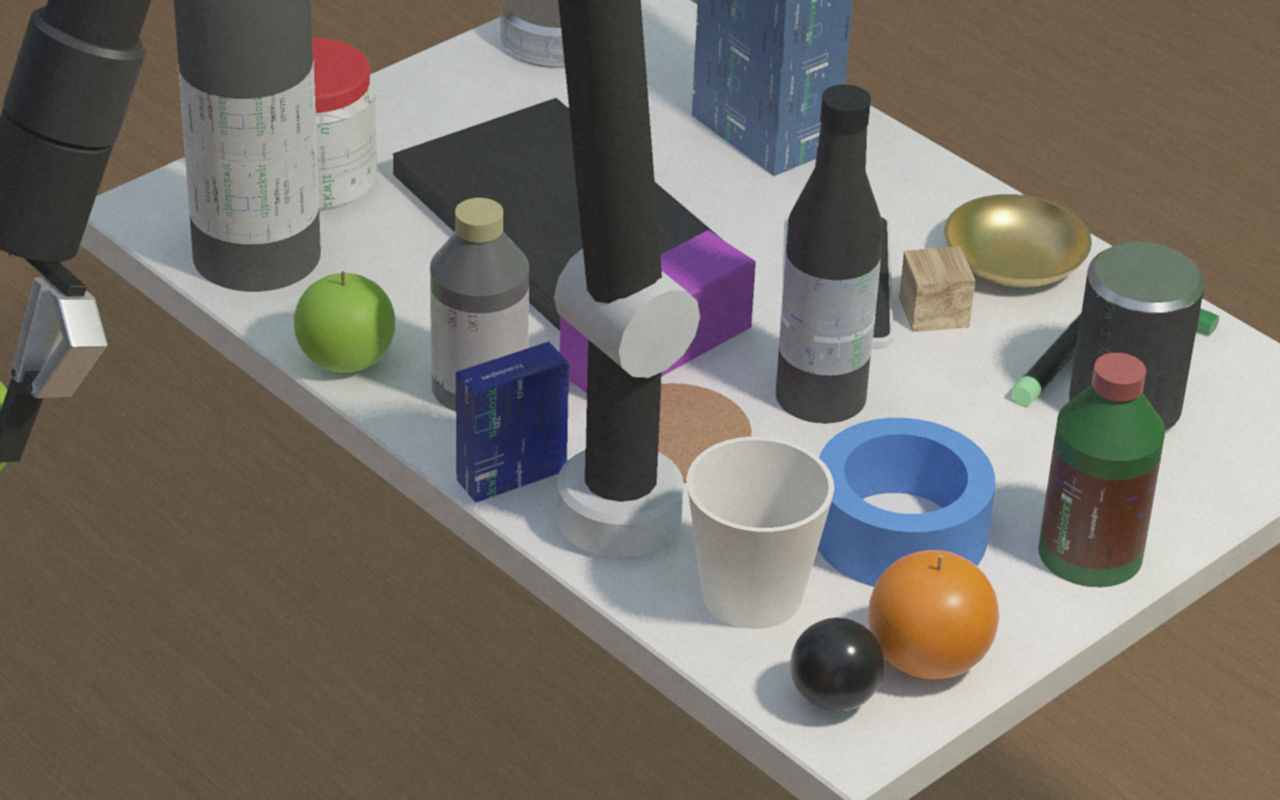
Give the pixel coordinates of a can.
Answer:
(1141, 319)

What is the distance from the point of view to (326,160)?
214.0cm

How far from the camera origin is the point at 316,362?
2009 mm

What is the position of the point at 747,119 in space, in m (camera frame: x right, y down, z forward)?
(0.077, -0.202, 2.221)

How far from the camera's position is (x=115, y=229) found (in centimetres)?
214.5

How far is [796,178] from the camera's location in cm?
222.0

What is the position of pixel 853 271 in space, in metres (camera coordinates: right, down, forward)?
(0.133, -0.080, 1.927)

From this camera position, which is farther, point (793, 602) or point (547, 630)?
point (547, 630)

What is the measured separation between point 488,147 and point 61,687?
763mm

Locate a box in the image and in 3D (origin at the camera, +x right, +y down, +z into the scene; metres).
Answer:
[511, 421], at (-0.079, 0.013, 1.903)

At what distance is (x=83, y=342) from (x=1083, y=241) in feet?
2.89

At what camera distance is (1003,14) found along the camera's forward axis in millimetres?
3623

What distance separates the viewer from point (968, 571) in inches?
70.47

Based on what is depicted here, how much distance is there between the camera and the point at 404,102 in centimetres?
228.2

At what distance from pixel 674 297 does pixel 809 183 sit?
0.17 meters

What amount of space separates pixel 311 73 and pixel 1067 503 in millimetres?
574

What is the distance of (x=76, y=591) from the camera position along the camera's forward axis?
2.79 m

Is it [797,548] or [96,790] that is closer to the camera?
[797,548]

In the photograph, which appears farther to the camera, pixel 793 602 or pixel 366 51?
pixel 366 51
